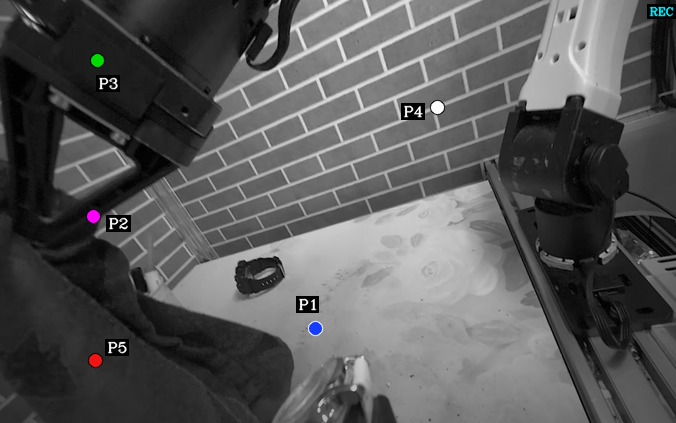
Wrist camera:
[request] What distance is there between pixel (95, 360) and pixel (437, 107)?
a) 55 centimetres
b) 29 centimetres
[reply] a) 55 centimetres
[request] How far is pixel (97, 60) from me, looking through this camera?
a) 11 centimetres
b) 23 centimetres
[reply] a) 11 centimetres
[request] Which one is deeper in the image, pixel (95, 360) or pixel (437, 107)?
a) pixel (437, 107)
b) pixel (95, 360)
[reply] a) pixel (437, 107)
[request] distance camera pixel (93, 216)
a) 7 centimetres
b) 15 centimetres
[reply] b) 15 centimetres
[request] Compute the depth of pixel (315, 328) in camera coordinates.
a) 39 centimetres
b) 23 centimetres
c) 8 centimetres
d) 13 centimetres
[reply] a) 39 centimetres
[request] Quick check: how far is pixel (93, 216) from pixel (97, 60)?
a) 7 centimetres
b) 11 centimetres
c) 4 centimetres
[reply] a) 7 centimetres
